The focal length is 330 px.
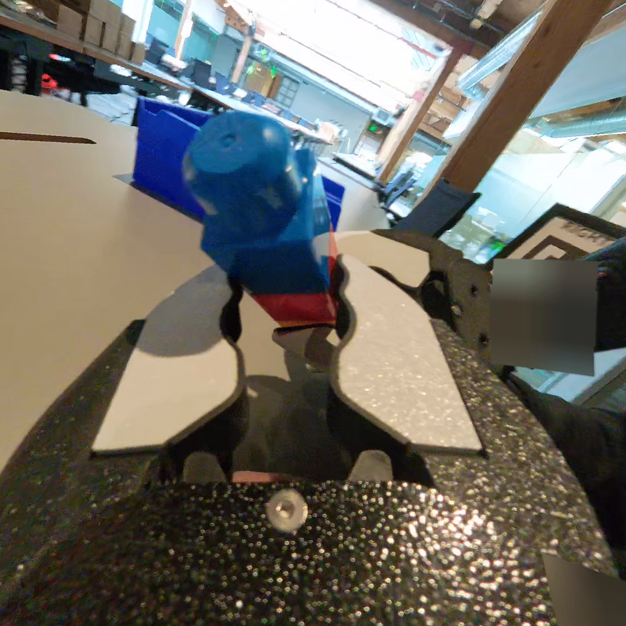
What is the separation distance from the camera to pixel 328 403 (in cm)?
8.6

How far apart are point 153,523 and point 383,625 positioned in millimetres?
33

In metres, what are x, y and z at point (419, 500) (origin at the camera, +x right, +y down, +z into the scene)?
(0.016, 0.029, 0.055)

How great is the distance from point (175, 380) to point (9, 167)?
38.6cm

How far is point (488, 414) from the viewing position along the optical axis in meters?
0.07

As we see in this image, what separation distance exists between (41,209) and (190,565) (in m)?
0.34

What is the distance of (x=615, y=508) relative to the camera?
0.33 metres

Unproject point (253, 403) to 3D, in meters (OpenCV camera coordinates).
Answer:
(-0.041, 0.059, 0.222)

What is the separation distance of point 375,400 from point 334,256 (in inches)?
2.65

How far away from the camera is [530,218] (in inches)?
146.99

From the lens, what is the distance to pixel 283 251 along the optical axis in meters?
0.09

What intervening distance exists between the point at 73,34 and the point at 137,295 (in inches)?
102.18

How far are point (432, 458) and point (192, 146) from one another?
8.2 centimetres

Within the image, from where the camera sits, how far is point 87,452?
0.06 metres

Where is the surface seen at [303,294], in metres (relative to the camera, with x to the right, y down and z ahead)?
(-0.004, -0.008, 0.119)

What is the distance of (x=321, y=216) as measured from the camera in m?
0.10

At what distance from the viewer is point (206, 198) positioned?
0.07m

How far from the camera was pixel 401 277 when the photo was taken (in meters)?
0.18
